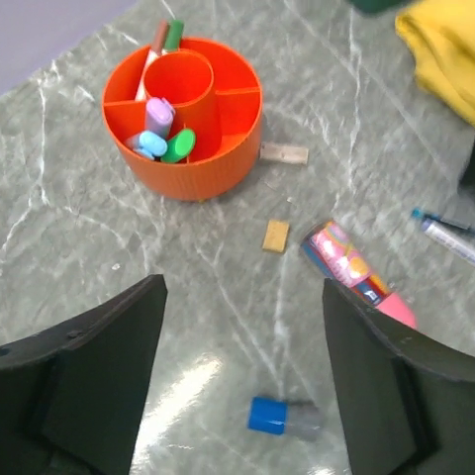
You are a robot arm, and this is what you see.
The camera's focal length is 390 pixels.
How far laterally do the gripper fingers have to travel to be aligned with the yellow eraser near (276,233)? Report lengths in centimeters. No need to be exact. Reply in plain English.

The side-to-side move that centers the gripper on the yellow eraser near (276,233) is 2 cm to the right.

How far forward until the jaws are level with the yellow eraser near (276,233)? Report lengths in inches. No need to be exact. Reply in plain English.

Moving straight along its axis, the tool tip reaches the level of the yellow eraser near (276,233) after 7 in.

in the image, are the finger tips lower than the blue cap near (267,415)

No.

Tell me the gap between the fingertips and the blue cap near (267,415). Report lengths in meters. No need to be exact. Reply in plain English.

The straight-line distance between the gripper tips and the blue cap near (267,415) is 0.22 m.

